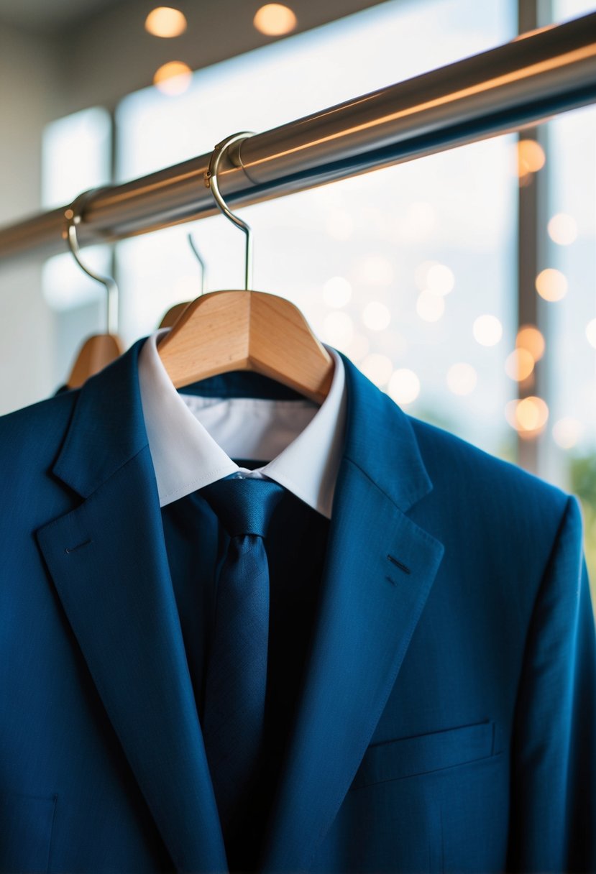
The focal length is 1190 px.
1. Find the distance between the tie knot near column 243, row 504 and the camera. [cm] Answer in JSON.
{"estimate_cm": 78.7}
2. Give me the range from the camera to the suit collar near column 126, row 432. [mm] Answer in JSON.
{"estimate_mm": 795}
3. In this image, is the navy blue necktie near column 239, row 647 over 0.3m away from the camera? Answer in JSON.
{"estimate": true}
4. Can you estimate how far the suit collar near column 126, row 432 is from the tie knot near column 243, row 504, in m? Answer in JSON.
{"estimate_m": 0.092}
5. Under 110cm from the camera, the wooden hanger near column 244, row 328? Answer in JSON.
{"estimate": true}
